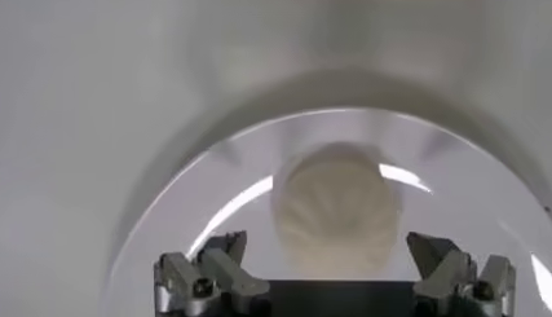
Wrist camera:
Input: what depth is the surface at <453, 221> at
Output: Roughly 0.280 m.
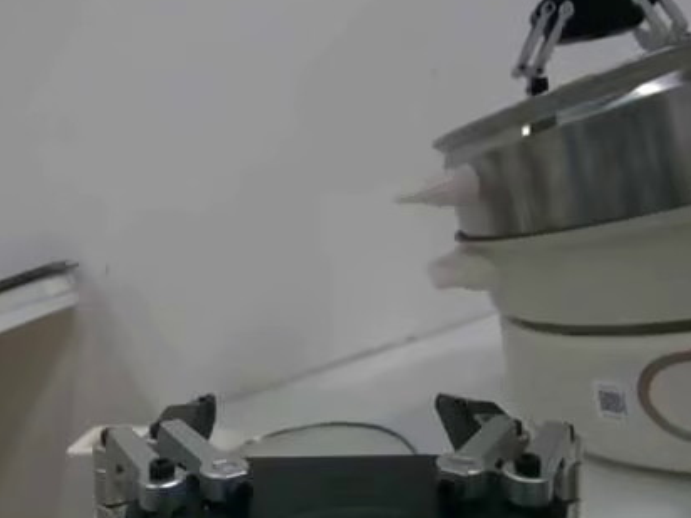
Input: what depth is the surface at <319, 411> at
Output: Roughly 0.598 m.
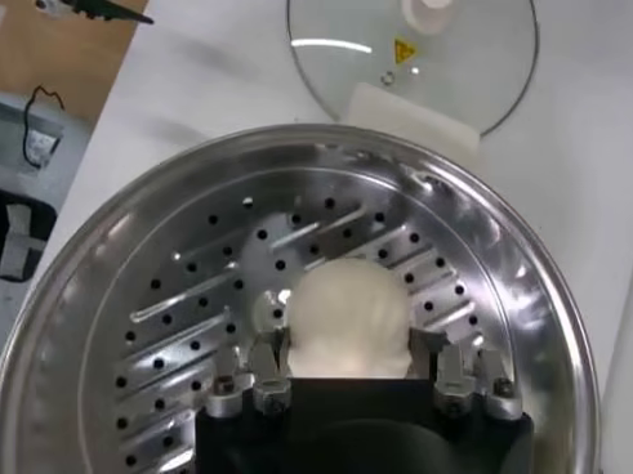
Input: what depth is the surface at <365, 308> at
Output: Roughly 0.231 m.
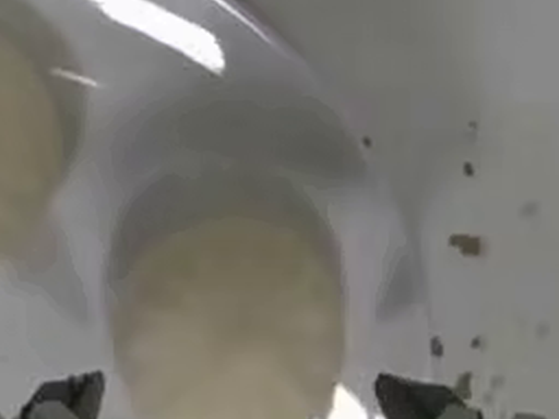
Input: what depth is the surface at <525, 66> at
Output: Roughly 0.298 m.
